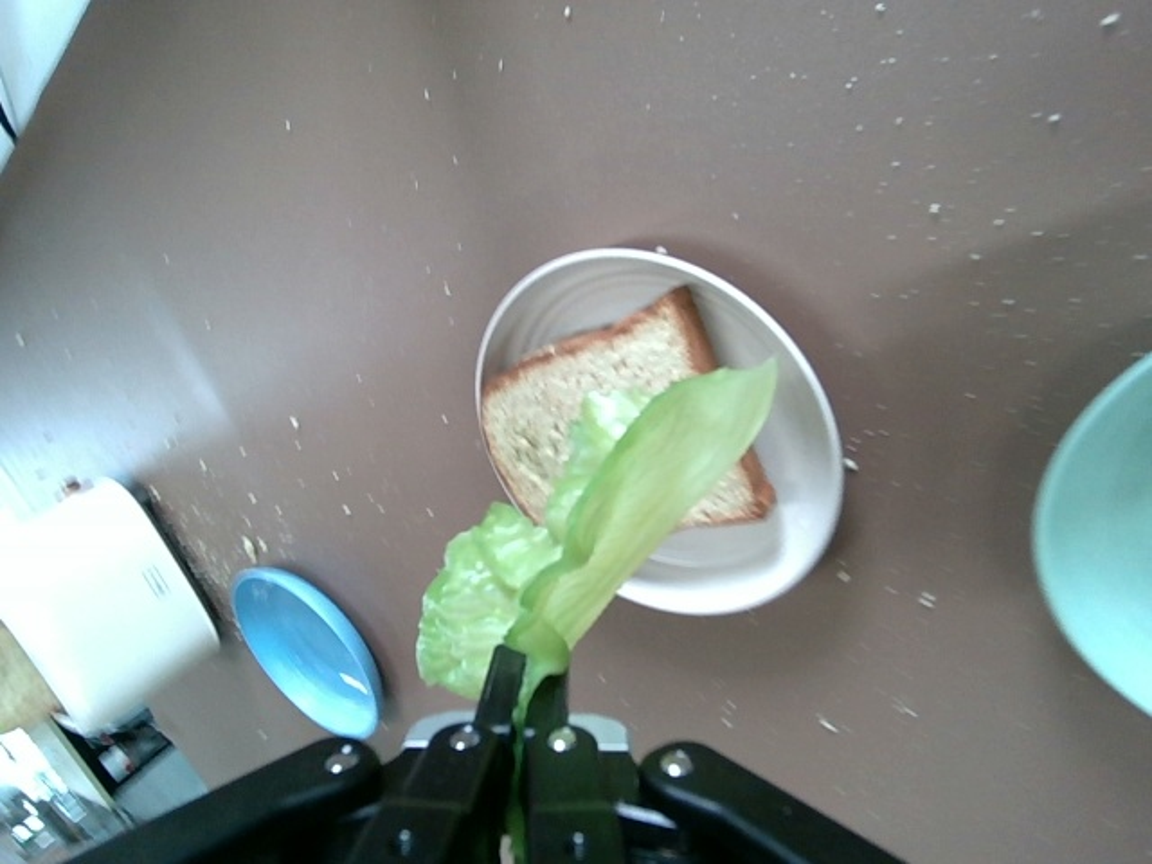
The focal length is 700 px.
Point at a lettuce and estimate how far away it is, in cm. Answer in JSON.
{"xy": [612, 522], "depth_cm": 16.8}
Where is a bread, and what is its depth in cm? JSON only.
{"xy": [542, 405], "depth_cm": 35.9}
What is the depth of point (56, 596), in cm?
68.6
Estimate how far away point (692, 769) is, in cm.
10.6
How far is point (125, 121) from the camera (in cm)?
49.1
